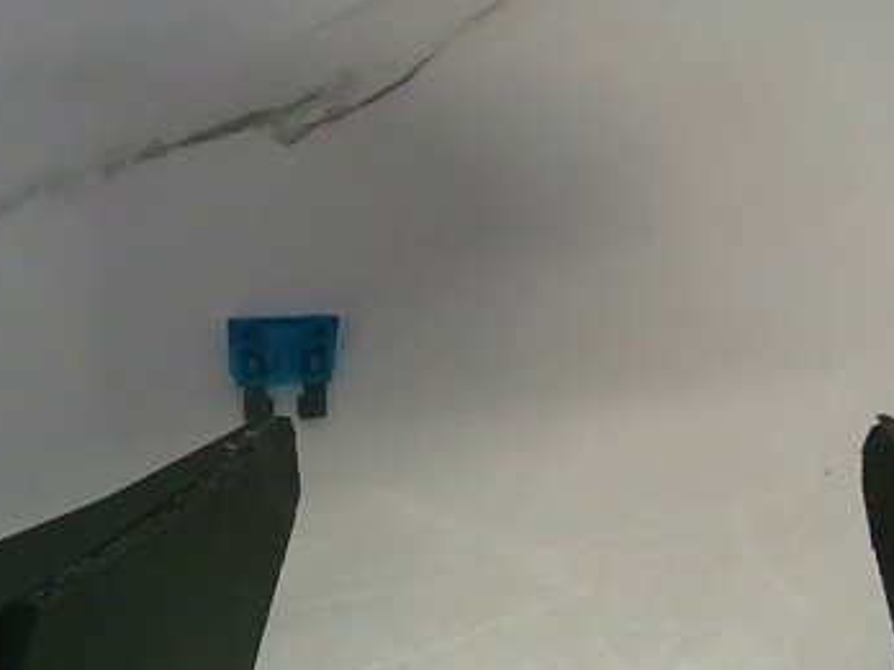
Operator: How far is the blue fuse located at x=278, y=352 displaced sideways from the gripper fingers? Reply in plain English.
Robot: Centering the tool tip on the blue fuse located at x=278, y=352 calls for a sideways translation of 4.6 centimetres left.
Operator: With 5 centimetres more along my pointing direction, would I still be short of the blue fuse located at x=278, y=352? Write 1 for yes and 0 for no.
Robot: 0
